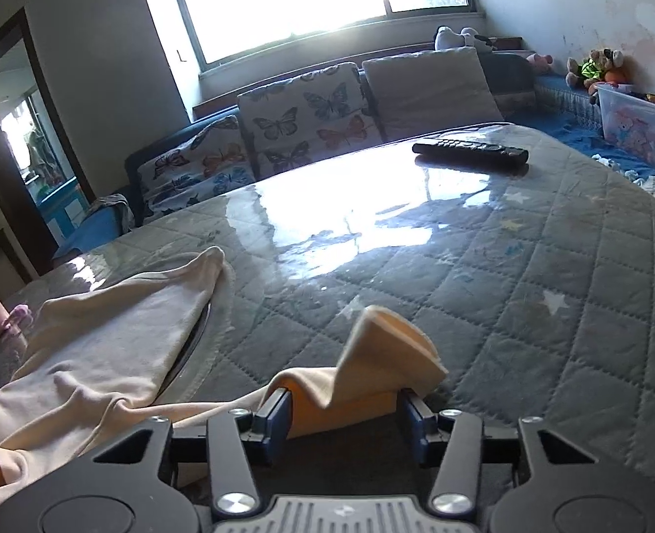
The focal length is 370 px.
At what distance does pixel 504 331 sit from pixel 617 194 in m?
0.259

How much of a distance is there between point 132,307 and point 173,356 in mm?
135

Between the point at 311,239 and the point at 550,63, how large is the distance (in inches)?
84.40

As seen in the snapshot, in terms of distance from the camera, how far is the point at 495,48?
5.702 feet

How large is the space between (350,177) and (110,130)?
2018 millimetres

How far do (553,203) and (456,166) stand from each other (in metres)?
0.154

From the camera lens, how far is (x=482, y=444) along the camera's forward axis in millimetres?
73

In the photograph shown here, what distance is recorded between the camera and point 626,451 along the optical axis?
0.396 ft

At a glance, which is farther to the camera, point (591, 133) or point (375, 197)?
point (591, 133)

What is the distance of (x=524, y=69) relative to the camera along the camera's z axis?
1631 mm

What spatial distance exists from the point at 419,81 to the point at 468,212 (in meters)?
1.581

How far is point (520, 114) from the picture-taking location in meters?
1.651

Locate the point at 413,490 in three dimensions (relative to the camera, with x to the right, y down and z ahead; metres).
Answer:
(0.041, 0.106, 0.149)

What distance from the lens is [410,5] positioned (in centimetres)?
221.7

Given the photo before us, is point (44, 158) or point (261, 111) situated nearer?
point (261, 111)

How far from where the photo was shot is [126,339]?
32.3 cm

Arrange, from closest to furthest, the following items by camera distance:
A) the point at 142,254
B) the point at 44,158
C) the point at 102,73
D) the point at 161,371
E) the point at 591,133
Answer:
the point at 161,371
the point at 142,254
the point at 591,133
the point at 102,73
the point at 44,158

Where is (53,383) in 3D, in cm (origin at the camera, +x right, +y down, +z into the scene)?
(-29.5, 11.3, 29.7)

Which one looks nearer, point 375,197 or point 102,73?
point 375,197

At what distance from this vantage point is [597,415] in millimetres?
144

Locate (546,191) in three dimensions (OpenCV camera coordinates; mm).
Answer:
(235, -87, 344)

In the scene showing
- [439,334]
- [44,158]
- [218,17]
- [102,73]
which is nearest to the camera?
[439,334]

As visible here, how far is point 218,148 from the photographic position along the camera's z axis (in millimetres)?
1736
